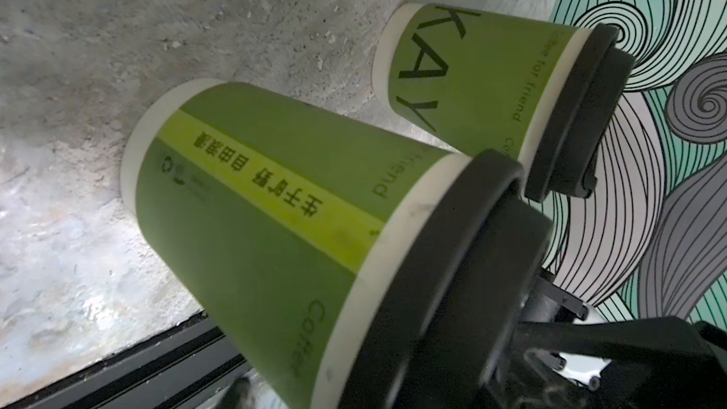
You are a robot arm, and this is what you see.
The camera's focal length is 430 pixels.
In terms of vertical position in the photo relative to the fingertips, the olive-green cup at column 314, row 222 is further up.
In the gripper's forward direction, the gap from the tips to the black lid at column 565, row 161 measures 0.117 meters.
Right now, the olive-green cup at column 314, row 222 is 0.036 meters from the gripper tips.
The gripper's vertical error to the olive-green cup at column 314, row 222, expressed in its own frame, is 0.029 meters up.
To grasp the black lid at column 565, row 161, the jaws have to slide right.
